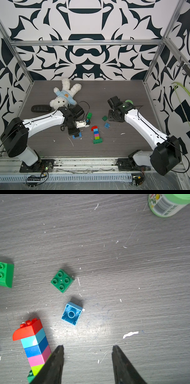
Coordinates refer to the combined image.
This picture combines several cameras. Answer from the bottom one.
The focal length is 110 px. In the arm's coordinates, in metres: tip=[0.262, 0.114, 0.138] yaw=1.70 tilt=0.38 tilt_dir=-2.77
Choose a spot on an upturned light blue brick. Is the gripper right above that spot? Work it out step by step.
Upturned light blue brick: at (71, 313)
Where the gripper would land: (96, 309)
Gap right in the picture ≈ -0.049 m
Gap up in the picture ≈ -0.005 m
Picture right, in the arm's axes = (cos(yaw), sin(yaw)) = (cos(1.70), sin(1.70)) = (-0.129, 0.992)
Picture up, in the arm's axes = (-sin(yaw), cos(yaw)) = (-0.992, -0.129)
Move = gap right × picture right + gap up × picture up = -0.049 × (-0.129, 0.992) + (-0.005) × (-0.992, -0.129) = (0.011, -0.048) m
New position = tip + move = (0.262, 0.114) + (0.011, -0.048) = (0.273, 0.066) m
Length of the move = √(0.011² + (-0.048)²) = 0.049 m
Lined up (within 0.02 m)? 0.049 ≥ 0.02, so no
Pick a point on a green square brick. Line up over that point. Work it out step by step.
Green square brick: at (62, 280)
Where the gripper would land: (96, 309)
Gap right in the picture ≈ -0.064 m
Gap up in the picture ≈ 0.056 m
Picture right, in the arm's axes = (cos(yaw), sin(yaw)) = (cos(1.70), sin(1.70)) = (-0.129, 0.992)
Picture up, in the arm's axes = (-sin(yaw), cos(yaw)) = (-0.992, -0.129)
Move = gap right × picture right + gap up × picture up = -0.064 × (-0.129, 0.992) + 0.056 × (-0.992, -0.129) = (-0.047, -0.071) m
New position = tip + move = (0.262, 0.114) + (-0.047, -0.071) = (0.215, 0.043) m
Length of the move = √((-0.047)² + (-0.071)²) = 0.085 m
Lined up to begin with (within 0.02 m)? 0.085 ≥ 0.02, so no
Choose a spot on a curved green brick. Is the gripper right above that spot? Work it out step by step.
Curved green brick: at (1, 274)
Where the gripper would land: (96, 309)
Gap right in the picture ≈ -0.183 m
Gap up in the picture ≈ 0.066 m
Picture right, in the arm's axes = (cos(yaw), sin(yaw)) = (cos(1.70), sin(1.70)) = (-0.129, 0.992)
Picture up, in the arm's axes = (-sin(yaw), cos(yaw)) = (-0.992, -0.129)
Move = gap right × picture right + gap up × picture up = -0.183 × (-0.129, 0.992) + 0.066 × (-0.992, -0.129) = (-0.042, -0.190) m
New position = tip + move = (0.262, 0.114) + (-0.042, -0.190) = (0.220, -0.076) m
Length of the move = √((-0.042)² + (-0.190)²) = 0.195 m
Lined up (within 0.02 m)? 0.195 ≥ 0.02, so no
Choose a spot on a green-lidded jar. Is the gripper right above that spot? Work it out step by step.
Green-lidded jar: at (170, 203)
Where the gripper would land: (96, 309)
Gap right in the picture ≈ 0.112 m
Gap up in the picture ≈ 0.165 m
Picture right, in the arm's axes = (cos(yaw), sin(yaw)) = (cos(1.70), sin(1.70)) = (-0.129, 0.992)
Picture up, in the arm's axes = (-sin(yaw), cos(yaw)) = (-0.992, -0.129)
Move = gap right × picture right + gap up × picture up = 0.112 × (-0.129, 0.992) + 0.165 × (-0.992, -0.129) = (-0.178, 0.090) m
New position = tip + move = (0.262, 0.114) + (-0.178, 0.090) = (0.084, 0.204) m
Length of the move = √((-0.178)² + 0.090²) = 0.199 m
Lined up (within 0.02 m)? 0.199 ≥ 0.02, so no
